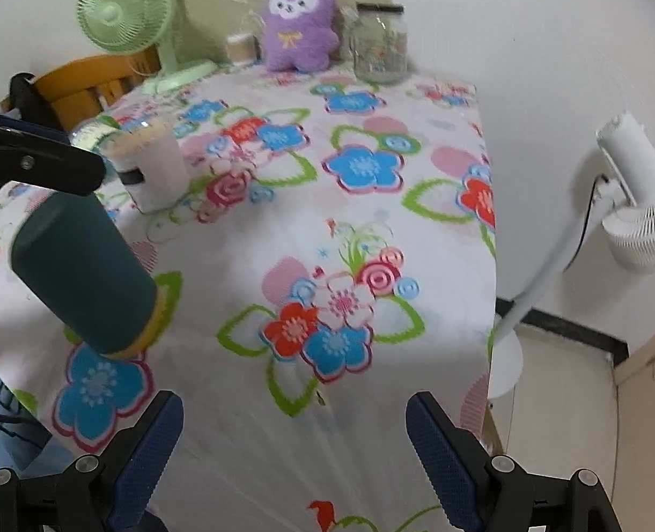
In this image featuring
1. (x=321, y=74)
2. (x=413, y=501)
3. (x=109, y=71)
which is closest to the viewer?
(x=413, y=501)

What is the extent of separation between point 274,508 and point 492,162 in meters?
0.74

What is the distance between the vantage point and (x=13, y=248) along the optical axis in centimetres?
11.1

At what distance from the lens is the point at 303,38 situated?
0.47m

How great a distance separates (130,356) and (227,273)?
0.299 feet

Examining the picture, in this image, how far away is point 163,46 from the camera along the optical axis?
517 mm

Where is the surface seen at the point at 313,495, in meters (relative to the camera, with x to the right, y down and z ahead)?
(-0.005, 0.114, 0.137)

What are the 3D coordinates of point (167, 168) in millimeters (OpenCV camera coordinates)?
(-139, -91, 262)

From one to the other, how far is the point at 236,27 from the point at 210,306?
667 mm

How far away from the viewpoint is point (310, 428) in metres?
0.16

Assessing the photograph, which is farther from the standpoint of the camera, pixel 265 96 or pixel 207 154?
pixel 265 96

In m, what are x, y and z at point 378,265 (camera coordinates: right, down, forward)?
(0.036, -0.001, 0.231)

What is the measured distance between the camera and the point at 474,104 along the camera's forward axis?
44.1 centimetres

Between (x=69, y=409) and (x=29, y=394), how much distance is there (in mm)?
54

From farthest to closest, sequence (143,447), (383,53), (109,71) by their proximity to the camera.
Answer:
(109,71), (383,53), (143,447)

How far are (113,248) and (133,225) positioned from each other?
0.14 meters

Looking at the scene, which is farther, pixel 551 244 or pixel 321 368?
pixel 551 244

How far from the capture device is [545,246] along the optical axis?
29.10 inches

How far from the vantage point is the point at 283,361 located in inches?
7.32

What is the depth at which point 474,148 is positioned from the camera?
0.35 metres

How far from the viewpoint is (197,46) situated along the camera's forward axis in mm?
614

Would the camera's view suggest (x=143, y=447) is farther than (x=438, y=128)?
No

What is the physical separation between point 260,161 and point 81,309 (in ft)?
0.76
